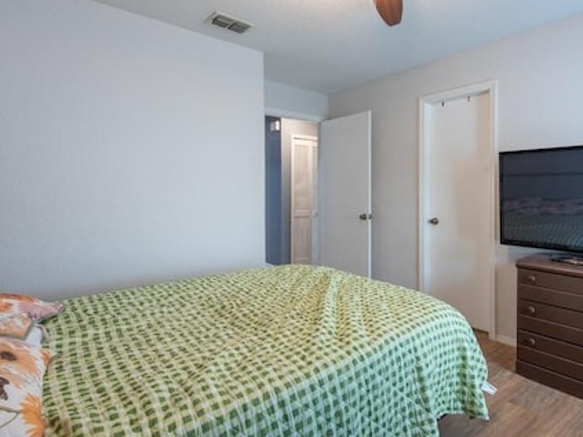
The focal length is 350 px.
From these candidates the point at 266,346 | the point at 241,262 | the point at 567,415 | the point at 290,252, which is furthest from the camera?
the point at 290,252

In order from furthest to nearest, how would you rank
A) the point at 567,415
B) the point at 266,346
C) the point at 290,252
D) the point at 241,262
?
1. the point at 290,252
2. the point at 241,262
3. the point at 567,415
4. the point at 266,346

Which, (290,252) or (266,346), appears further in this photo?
(290,252)

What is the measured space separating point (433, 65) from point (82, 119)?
2670 mm

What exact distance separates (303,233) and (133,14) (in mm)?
3359

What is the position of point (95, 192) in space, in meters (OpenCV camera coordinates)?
(-1.18, -0.18, 2.35)

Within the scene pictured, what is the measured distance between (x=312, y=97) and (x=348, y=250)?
180 cm

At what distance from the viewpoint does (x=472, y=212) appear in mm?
2724

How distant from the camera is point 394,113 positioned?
326 cm

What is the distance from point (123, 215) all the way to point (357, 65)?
225 cm

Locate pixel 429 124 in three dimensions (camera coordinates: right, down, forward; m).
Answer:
(1.27, -0.86, 2.97)

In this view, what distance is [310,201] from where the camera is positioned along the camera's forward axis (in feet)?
16.8

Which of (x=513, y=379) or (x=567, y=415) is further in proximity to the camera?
(x=513, y=379)

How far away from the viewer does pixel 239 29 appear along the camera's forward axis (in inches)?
97.2

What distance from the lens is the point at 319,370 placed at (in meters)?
1.08

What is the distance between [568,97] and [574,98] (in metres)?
0.04

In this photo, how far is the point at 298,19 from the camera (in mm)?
2259

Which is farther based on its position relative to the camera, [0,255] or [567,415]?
[0,255]

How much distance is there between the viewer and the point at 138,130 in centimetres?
245

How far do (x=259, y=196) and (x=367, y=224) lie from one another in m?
1.19

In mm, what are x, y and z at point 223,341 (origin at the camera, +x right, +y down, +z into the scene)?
(-223, 426, 1314)

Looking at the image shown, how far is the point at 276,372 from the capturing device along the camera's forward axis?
1066 millimetres

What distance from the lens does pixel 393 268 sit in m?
3.43
